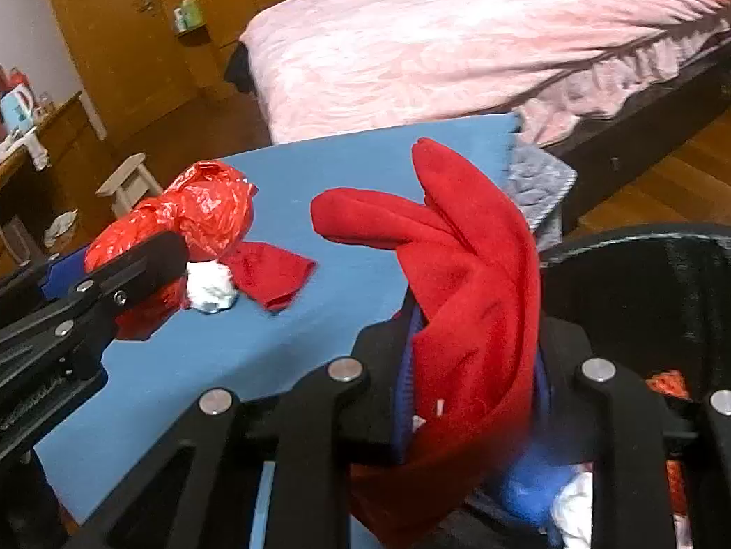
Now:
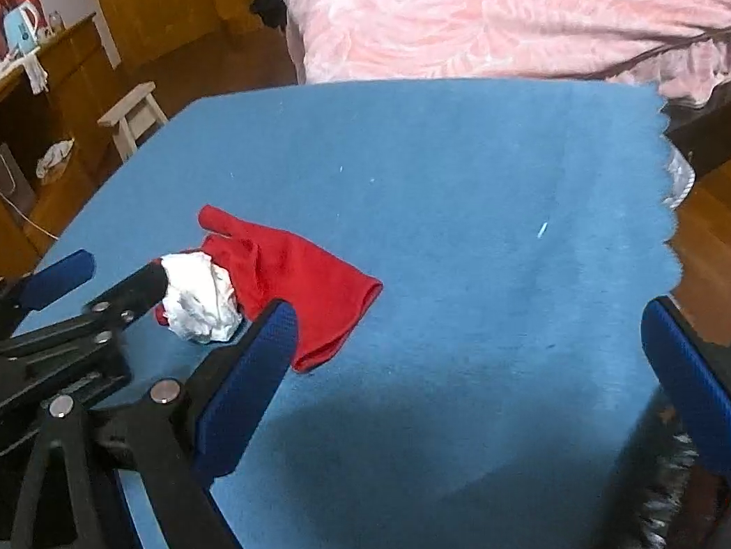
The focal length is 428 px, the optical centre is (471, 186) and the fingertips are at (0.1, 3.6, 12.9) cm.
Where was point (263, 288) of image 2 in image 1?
[247, 273]
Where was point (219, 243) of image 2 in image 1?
[220, 252]
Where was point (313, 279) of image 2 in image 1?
[276, 265]
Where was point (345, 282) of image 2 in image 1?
[294, 263]
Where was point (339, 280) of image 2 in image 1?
[291, 263]
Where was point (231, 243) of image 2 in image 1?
[228, 251]
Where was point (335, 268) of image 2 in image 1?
[289, 257]
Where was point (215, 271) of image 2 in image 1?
[221, 267]
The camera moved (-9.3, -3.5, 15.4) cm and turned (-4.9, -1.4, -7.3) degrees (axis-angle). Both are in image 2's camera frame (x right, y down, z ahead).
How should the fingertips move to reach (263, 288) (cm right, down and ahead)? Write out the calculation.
Match in image 1: (247, 273)
Lens distortion: large, but it has little effect on this depth
Without the rotation = (247, 273) rotated by (4.9, 1.4, 7.3) degrees = (256, 207)
Disparity in y = 207 - 288 = -81 px
Pixels from centre = 207 - 186 = 21 px
Depth = (focal length · move down - pixels from centre · move ahead) / disparity = (428 · (-3.5) - 21 · 15.4) / (-81) = (-1498 - 323.4) / (-81) = -1821.4 / (-81) = 22.5 cm
Right of the camera ≈ -12.2 cm
Down from the camera ≈ 6.0 cm
Offset = (right, down, depth) - fingertips = (-12.2, 6.0, 22.5) - (0.1, 3.6, 12.9) = (-12.3, 2.4, 9.6) cm
Would closing now pinch that exact spot? no
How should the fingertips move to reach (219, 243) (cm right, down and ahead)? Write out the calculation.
Match in image 1: (220, 252)
Lens distortion: large, but it has little effect on this depth
Without the rotation = (220, 252) rotated by (4.9, 1.4, 7.3) degrees = (231, 183)
Disparity in y = 183 - 243 = -60 px
Pixels from centre = 183 - 186 = -3 px
Depth = (focal length · move down - pixels from centre · move ahead) / disparity = (428 · (-3.5) - (-3) · 15.4) / (-60) = (-1498 - (-46.2)) / (-60) = -1451.8 / (-60) = 24.2 cm
Right of the camera ≈ -16.3 cm
Down from the camera ≈ 3.7 cm
Offset = (right, down, depth) - fingertips = (-16.3, 3.7, 24.2) - (0.1, 3.6, 12.9) = (-16.4, 0.1, 11.3) cm
Would closing now pinch that exact spot? no
